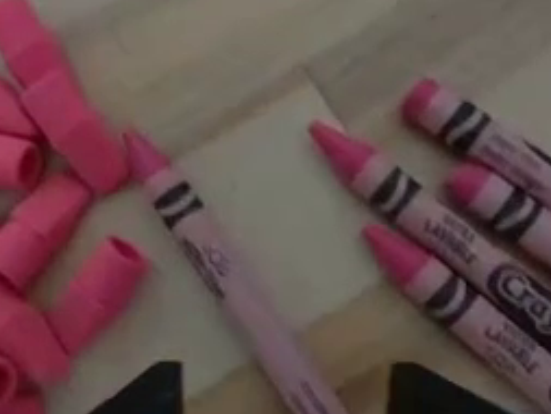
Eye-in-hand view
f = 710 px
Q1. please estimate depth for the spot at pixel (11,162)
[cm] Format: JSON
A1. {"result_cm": 13.1}

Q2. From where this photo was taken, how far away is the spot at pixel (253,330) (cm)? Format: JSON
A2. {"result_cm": 13.4}

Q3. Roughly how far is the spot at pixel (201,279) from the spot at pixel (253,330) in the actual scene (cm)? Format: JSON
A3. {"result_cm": 1.4}

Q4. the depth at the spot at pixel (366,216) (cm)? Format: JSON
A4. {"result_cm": 13.9}

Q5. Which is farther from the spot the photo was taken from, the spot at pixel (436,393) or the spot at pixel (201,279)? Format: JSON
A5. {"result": "spot at pixel (201,279)"}

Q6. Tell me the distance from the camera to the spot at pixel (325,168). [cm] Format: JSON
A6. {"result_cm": 14.1}

